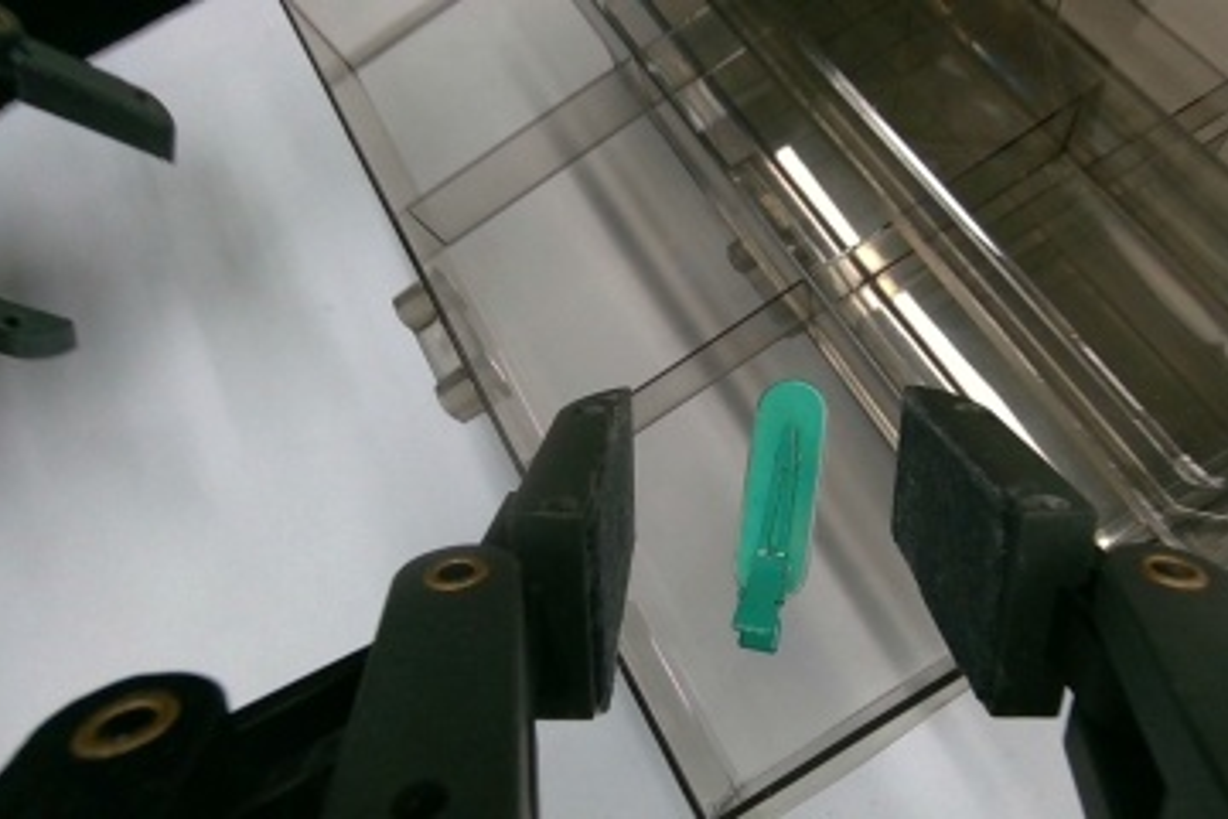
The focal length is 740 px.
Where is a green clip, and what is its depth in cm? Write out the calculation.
Location: (782, 479)
Edges: (744, 512), (809, 520)
Size in the image = √((809 − 744)² + (520 − 512)²) = 65 px
Actual size ≈ 1.2 cm
Depth = focal length × actual size / size in the image = 740 × 1.2 / 65 = 13.7 cm
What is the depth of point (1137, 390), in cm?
21.2
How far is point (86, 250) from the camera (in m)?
0.30
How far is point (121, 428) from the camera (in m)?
0.27
